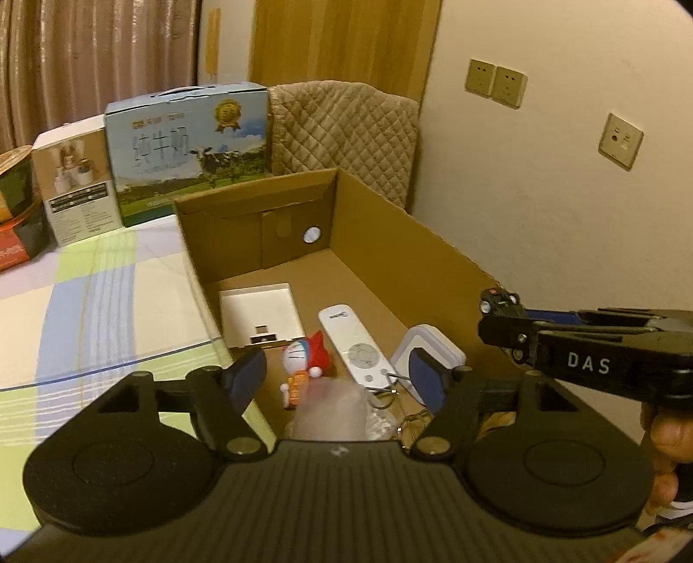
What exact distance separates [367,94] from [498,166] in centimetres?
36.0

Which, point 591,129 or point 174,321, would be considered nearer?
point 174,321

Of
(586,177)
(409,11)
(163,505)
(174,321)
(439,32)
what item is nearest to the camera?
(163,505)

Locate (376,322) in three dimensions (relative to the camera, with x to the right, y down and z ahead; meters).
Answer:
(0.044, 0.058, 0.381)

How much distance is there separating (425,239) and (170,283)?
0.321 meters

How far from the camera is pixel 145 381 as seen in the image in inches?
3.14

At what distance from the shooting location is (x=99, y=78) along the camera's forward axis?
86.0 cm

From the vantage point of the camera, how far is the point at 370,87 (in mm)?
677

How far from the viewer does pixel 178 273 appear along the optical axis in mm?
403

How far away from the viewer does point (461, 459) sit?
0.056 meters

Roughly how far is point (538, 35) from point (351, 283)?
687 mm

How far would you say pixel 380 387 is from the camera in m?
0.298

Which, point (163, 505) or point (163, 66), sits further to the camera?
point (163, 66)

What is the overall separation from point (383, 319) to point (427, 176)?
2.142ft

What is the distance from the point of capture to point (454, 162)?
803 millimetres

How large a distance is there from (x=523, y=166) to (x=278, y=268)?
59.8 cm

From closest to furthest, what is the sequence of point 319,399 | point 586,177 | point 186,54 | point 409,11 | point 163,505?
point 163,505
point 319,399
point 586,177
point 409,11
point 186,54

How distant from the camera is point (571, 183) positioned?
54.1 centimetres

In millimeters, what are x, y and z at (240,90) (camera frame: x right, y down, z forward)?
(-160, -297, 447)

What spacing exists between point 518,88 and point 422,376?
74.9 centimetres

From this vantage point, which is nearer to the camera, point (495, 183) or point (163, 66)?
point (495, 183)

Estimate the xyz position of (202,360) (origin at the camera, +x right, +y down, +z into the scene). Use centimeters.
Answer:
(-14.4, 9.1, 31.3)

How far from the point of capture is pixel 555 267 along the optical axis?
62.8 cm
